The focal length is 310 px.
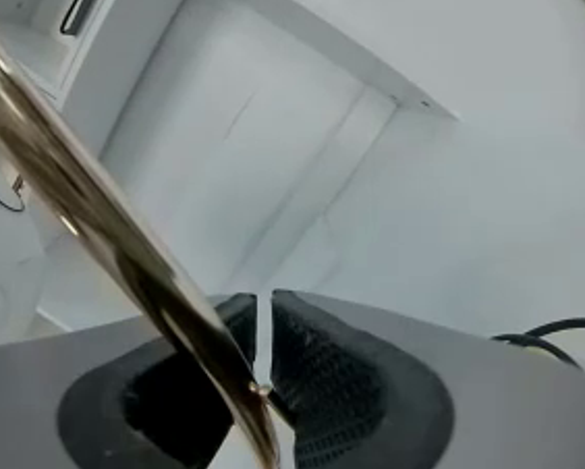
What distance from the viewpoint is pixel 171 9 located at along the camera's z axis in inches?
18.69

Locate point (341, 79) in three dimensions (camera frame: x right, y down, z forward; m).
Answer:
(0.106, -0.313, 0.589)

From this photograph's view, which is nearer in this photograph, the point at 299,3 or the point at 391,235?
the point at 299,3

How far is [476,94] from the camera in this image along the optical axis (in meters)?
0.608

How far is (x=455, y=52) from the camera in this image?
22.23 inches

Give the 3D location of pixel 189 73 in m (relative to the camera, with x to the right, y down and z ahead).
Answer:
(-0.215, -0.324, 0.565)

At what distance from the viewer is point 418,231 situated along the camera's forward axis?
1.382 feet

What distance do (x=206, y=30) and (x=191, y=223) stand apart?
0.434 meters

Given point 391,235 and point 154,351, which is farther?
point 391,235

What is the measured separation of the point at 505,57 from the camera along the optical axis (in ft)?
1.887

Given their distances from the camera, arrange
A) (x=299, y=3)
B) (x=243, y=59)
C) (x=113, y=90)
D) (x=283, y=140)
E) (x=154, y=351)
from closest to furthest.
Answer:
1. (x=154, y=351)
2. (x=299, y=3)
3. (x=113, y=90)
4. (x=243, y=59)
5. (x=283, y=140)

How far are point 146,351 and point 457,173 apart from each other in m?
0.422

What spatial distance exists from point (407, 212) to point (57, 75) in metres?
0.585

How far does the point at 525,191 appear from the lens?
29.0cm

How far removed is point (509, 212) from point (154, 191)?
66.4 cm

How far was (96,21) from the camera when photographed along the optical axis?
307 mm

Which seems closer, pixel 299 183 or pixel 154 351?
pixel 154 351

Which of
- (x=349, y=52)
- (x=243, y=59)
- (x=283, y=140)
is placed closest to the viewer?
(x=349, y=52)

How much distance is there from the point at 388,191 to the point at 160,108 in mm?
491

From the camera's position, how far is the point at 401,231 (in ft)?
1.488

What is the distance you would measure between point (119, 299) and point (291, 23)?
70.2 centimetres

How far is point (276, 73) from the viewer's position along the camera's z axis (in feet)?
1.896

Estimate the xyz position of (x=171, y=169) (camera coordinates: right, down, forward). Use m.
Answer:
(-0.270, -0.136, 0.656)
